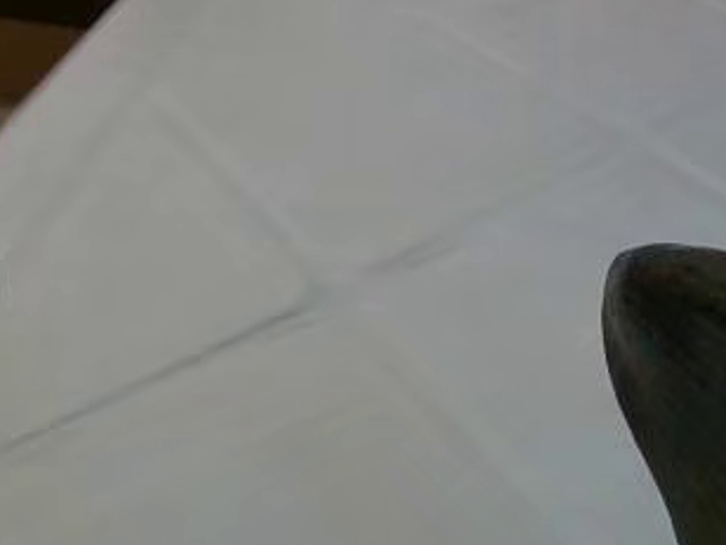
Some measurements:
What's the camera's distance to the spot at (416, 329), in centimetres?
20.2

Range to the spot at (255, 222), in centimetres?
22.4

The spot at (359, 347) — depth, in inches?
7.7

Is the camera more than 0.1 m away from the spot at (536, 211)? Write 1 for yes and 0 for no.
1

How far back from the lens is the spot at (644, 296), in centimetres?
9.9

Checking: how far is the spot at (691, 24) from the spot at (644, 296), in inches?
10.9

